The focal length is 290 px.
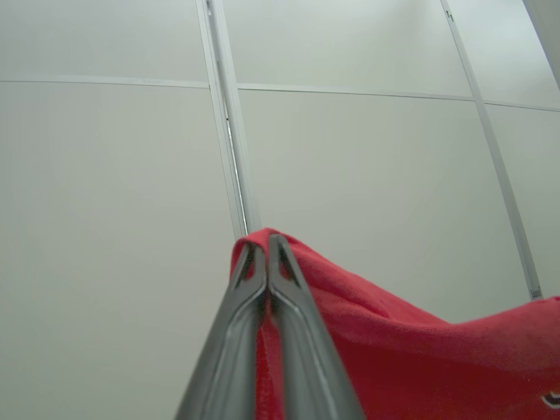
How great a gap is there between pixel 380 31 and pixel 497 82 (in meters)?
0.537

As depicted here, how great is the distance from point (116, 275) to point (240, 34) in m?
0.759

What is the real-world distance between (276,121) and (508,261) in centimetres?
97.1

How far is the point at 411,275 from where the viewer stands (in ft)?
2.804

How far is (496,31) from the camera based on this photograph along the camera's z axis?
46.29 inches

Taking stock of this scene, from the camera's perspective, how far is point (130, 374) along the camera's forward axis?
547mm

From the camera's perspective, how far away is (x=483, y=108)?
3.702 feet

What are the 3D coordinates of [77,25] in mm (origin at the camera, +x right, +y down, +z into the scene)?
(-506, -463, 695)

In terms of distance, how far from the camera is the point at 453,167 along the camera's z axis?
1.042m

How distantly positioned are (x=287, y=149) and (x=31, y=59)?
652 millimetres

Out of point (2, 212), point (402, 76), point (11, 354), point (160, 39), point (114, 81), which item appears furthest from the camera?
point (402, 76)

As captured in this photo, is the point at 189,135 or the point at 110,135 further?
the point at 189,135

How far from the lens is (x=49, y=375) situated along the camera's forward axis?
1.630ft

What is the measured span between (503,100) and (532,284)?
731 millimetres

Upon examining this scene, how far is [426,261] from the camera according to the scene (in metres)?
0.889

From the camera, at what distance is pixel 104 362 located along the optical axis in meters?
0.536

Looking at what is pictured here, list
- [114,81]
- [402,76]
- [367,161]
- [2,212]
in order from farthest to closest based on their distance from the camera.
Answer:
[402,76], [367,161], [114,81], [2,212]

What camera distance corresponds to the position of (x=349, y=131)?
91.5 cm

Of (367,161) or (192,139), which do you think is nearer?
(192,139)

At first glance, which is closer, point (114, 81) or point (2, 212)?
point (2, 212)

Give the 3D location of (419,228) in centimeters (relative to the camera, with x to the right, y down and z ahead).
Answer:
(44.5, 6.1, 91.3)

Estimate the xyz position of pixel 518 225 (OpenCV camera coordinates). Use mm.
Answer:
(901, 58, 1062)

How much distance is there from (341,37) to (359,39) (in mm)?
73
